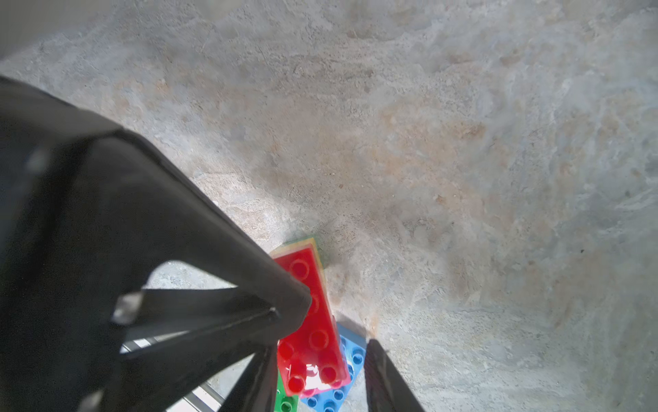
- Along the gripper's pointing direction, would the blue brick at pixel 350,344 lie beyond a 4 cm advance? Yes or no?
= Yes.
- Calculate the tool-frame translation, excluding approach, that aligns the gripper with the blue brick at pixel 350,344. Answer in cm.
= right 2.5, down 9.1
